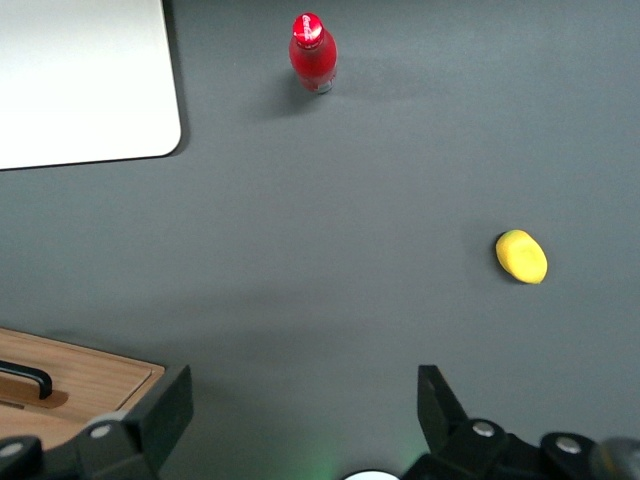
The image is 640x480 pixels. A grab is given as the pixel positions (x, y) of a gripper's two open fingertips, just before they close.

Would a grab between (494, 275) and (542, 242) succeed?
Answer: Yes

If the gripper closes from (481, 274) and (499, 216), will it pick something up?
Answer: No

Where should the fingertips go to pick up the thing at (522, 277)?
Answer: [[505, 281], [536, 232]]

